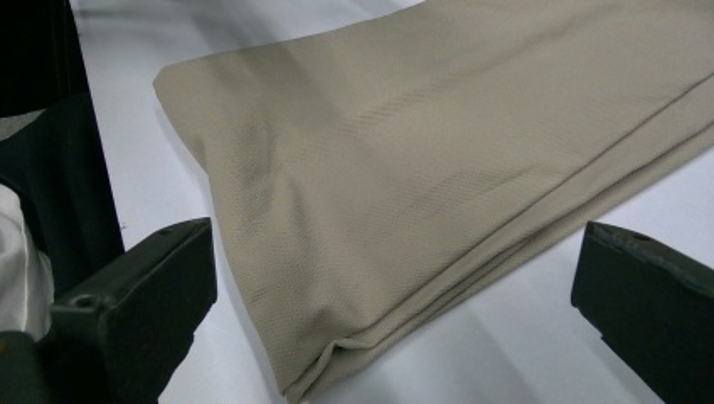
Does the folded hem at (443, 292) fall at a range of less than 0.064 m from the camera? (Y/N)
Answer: N
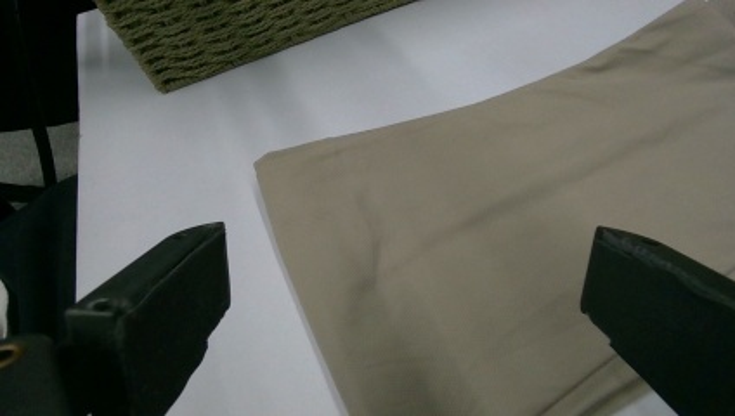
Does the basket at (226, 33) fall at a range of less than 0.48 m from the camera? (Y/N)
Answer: Y
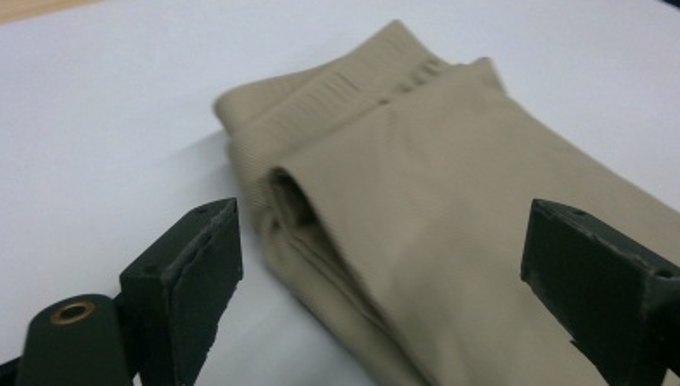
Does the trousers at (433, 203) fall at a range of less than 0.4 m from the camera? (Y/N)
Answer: Y
